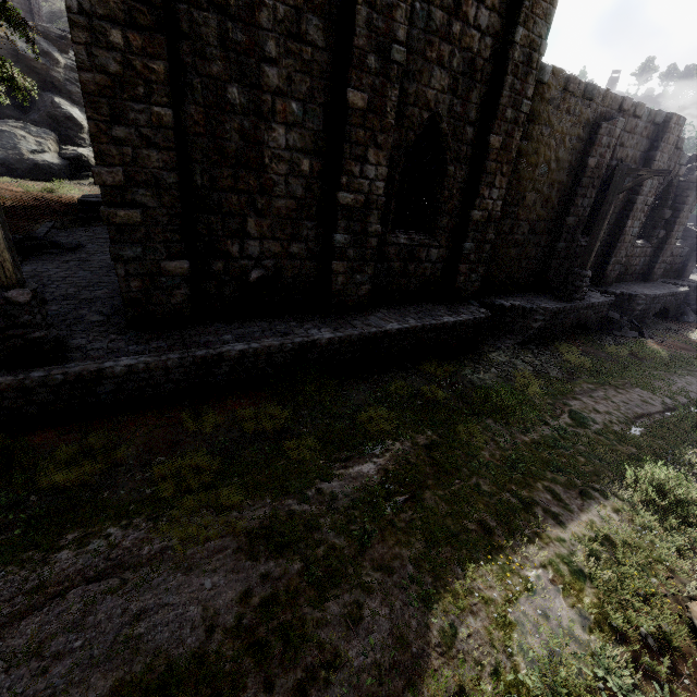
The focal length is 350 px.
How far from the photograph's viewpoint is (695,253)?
21.1m

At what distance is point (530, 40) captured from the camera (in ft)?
29.9

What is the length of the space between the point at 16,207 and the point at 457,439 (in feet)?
75.6

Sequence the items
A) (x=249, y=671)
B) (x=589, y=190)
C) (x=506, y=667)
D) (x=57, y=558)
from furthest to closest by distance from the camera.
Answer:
1. (x=589, y=190)
2. (x=57, y=558)
3. (x=506, y=667)
4. (x=249, y=671)

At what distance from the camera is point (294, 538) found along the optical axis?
14.3 feet

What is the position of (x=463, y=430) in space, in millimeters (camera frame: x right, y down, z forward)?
(2314, 1656, 7020)

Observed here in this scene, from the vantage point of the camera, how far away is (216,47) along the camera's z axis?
6297 mm

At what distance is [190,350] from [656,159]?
19166mm

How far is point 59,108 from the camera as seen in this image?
26.4 metres

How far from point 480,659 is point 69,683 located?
3.76 meters

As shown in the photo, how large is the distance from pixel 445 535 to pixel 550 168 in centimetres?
1269

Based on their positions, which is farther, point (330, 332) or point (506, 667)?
point (330, 332)

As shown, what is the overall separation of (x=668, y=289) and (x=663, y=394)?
1233 cm

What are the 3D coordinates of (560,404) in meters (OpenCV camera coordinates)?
(5.23, 1.38, 8.60)

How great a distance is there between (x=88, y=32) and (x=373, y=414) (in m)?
7.75

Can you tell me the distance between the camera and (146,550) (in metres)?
4.03

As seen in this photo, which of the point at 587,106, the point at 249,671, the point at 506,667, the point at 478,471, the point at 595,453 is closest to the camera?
the point at 249,671

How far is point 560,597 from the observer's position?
4.23 metres

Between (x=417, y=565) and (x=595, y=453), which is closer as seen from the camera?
(x=417, y=565)

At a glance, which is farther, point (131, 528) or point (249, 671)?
point (131, 528)

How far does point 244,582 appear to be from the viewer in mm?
3906

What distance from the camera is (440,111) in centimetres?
895

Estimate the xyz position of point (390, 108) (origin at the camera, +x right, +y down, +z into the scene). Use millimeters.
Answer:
(959, -5491, 7969)
